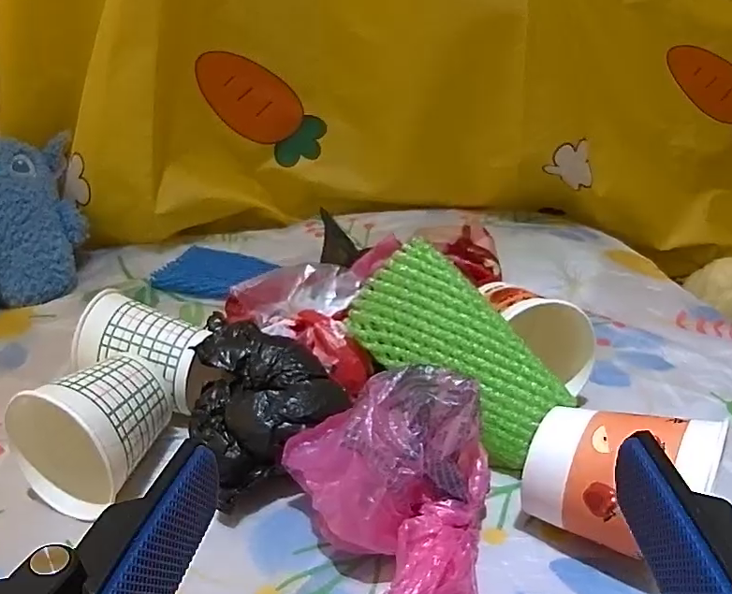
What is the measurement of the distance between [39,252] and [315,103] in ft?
1.073

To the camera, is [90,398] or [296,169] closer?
[90,398]

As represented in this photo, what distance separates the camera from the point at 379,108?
57.3 centimetres

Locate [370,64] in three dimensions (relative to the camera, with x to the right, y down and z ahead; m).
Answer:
(0.001, -0.239, 0.553)

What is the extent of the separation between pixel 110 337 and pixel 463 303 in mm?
198

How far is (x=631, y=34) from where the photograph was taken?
0.572 m

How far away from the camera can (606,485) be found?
0.658 feet

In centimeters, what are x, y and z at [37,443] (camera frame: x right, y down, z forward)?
(-16.1, 7.1, 23.9)

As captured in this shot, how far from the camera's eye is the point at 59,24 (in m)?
0.488

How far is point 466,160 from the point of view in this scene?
582mm

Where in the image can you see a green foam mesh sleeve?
(458, 346)

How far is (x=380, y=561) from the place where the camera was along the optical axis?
0.225 metres

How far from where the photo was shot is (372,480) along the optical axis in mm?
200

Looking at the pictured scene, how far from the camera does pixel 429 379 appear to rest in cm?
21.2

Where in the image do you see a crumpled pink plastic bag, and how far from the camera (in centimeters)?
(402,505), 20.1 centimeters

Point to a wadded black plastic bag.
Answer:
(261,398)

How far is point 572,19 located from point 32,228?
56.8 centimetres

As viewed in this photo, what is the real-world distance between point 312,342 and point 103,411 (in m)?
0.116

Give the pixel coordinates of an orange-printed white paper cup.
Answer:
[603, 464]

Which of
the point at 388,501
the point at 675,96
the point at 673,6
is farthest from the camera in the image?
the point at 675,96

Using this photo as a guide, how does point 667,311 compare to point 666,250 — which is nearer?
point 667,311
